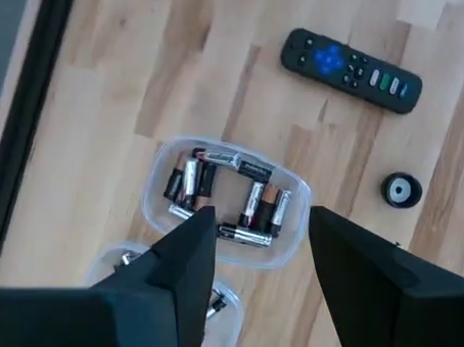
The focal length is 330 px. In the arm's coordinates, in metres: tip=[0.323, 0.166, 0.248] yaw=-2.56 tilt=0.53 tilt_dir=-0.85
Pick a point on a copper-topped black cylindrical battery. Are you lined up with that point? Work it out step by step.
Copper-topped black cylindrical battery: pixel (261, 225)
Spot straight below the gripper: (264, 223)
Gap right in the image ≈ -0.003 m
Gap up in the image ≈ -0.001 m
Image right, in the arm's axes = (cos(yaw), sin(yaw)) = (cos(-2.56), sin(-2.56)) = (-0.836, -0.549)
Image up, in the arm's axes = (-sin(yaw), cos(yaw)) = (0.549, -0.836)
Move = gap right × image right + gap up × image up = -0.003 × (-0.836, -0.549) + (-0.001) × (0.549, -0.836) = (0.002, 0.002) m
Goal = tip + move = (0.323, 0.166) + (0.002, 0.002) = (0.325, 0.168) m
Length of the move = √(0.002² + 0.002²) = 0.003 m
Lined up (within 0.02 m)? 0.003 < 0.02, so yes
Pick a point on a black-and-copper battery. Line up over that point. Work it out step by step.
Black-and-copper battery: pixel (254, 197)
Spot straight below the gripper: (264, 223)
Gap right in the image ≈ -0.009 m
Gap up in the image ≈ 0.026 m
Image right, in the arm's axes = (cos(yaw), sin(yaw)) = (cos(-2.56), sin(-2.56)) = (-0.836, -0.549)
Image up, in the arm's axes = (-sin(yaw), cos(yaw)) = (0.549, -0.836)
Move = gap right × image right + gap up × image up = -0.009 × (-0.836, -0.549) + 0.026 × (0.549, -0.836) = (0.022, -0.017) m
Goal = tip + move = (0.323, 0.166) + (0.022, -0.017) = (0.345, 0.149) m
Length of the move = √(0.022² + (-0.017)²) = 0.028 m
Lined up before the move (within 0.02 m)? 0.028 ≥ 0.02, so no
